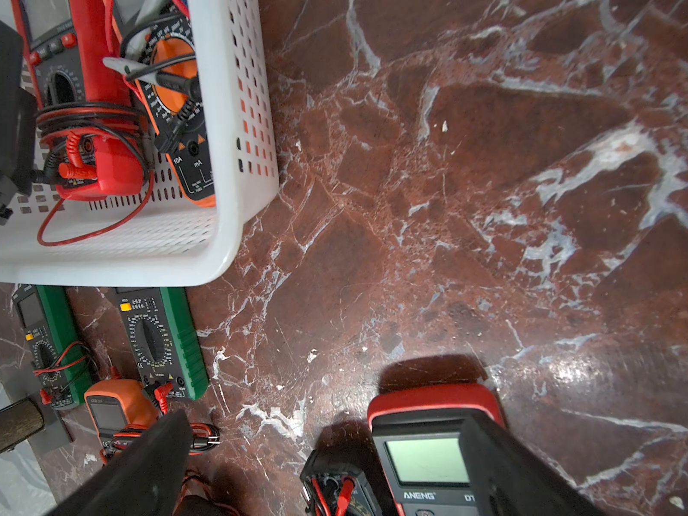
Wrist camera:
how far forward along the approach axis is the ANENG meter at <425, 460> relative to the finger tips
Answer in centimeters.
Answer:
5.8 centimeters
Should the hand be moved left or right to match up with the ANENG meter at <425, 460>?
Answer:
Right
